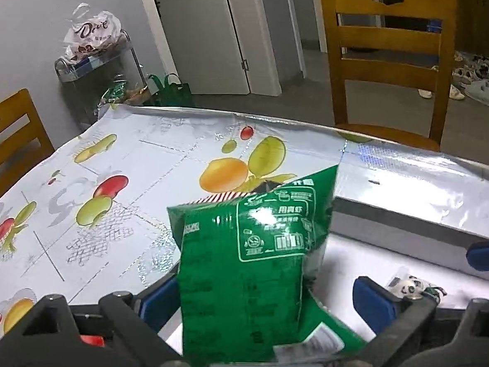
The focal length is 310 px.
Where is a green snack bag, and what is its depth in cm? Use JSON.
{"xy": [248, 250], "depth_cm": 13.6}
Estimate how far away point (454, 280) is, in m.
0.178
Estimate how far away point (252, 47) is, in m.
2.176
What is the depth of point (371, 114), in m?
1.876
